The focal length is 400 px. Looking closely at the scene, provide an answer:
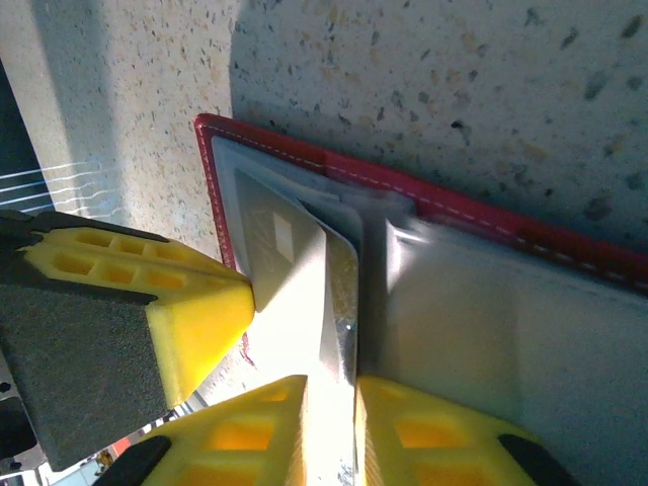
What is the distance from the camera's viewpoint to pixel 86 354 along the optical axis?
9.7 cm

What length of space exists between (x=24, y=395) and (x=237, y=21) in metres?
0.109

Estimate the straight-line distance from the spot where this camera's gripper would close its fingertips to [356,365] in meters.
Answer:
0.009

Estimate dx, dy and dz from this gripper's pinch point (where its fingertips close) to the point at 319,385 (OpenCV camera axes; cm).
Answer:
(-0.3, 0.5, 2.0)

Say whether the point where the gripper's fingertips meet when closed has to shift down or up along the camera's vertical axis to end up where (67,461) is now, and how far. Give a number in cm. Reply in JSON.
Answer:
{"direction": "down", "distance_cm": 2.3}

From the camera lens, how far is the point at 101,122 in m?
0.232

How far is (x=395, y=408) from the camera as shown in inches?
2.83

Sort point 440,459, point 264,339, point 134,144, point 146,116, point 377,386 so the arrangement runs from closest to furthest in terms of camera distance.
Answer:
point 440,459
point 377,386
point 264,339
point 146,116
point 134,144

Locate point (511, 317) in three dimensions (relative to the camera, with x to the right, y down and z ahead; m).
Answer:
(0.029, 0.011, 0.060)

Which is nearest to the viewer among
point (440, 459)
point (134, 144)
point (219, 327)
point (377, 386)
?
point (440, 459)

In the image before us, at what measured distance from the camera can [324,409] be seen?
11.6 centimetres

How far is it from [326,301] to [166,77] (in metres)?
0.109

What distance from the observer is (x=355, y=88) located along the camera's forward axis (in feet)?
0.268

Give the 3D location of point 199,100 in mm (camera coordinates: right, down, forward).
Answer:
(-42, -49, 133)

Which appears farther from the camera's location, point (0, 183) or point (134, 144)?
point (0, 183)

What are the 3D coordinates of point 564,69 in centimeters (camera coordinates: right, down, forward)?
(3.3, -2.4, 5.3)

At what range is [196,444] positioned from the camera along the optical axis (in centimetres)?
6.2

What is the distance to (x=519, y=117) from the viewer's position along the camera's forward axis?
6.0 cm

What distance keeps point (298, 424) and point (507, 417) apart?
0.118 feet

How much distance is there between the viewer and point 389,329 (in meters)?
0.081

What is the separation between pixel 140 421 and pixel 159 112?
11.8cm

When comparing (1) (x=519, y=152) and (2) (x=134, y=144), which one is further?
(2) (x=134, y=144)

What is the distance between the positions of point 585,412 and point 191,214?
0.154 meters

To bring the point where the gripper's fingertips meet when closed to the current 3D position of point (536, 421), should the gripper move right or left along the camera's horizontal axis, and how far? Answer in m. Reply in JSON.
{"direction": "right", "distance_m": 0.033}

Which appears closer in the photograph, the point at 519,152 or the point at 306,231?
the point at 519,152

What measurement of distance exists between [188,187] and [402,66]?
0.117 m

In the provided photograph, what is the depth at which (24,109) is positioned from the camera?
1.483 feet
